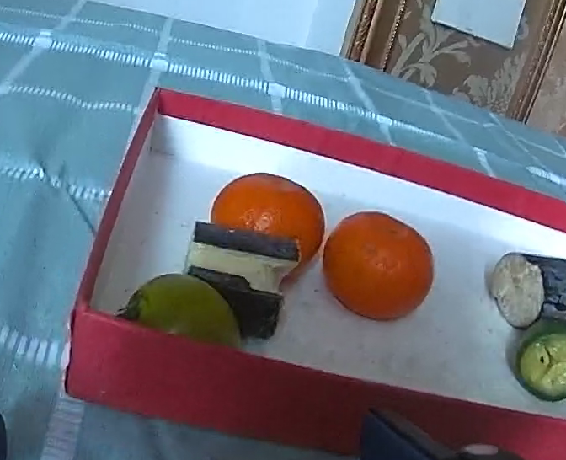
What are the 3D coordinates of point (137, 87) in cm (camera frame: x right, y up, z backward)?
(-9.4, 9.5, -40.1)

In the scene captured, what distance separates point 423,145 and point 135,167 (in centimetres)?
28.3

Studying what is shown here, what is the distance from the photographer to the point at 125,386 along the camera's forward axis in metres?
0.164

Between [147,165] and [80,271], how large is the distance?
0.306ft

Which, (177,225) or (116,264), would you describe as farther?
(177,225)

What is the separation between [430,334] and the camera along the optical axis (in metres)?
0.253

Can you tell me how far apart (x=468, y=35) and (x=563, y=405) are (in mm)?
790

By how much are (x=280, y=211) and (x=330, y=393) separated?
0.086m

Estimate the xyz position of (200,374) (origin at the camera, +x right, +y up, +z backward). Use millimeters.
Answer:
(-21, -38, -161)

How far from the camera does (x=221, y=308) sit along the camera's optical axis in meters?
0.180

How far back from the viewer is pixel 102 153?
30.2 cm

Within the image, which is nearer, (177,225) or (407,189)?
(177,225)

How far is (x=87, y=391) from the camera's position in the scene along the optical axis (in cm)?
16.6

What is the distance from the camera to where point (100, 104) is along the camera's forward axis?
0.360 meters

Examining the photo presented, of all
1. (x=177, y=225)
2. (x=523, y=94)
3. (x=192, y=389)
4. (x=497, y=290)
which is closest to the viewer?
(x=192, y=389)

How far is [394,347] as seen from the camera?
237mm

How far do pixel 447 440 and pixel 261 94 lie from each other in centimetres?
33.4

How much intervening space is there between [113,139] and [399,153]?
15.4 cm

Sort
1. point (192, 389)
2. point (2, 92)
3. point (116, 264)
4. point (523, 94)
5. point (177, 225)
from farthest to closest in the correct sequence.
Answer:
point (523, 94)
point (2, 92)
point (177, 225)
point (116, 264)
point (192, 389)

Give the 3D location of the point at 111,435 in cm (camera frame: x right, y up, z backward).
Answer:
(-4.6, -5.7, -16.2)

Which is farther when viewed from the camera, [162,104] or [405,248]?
[162,104]

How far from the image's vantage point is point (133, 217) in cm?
25.7

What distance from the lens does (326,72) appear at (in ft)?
1.896
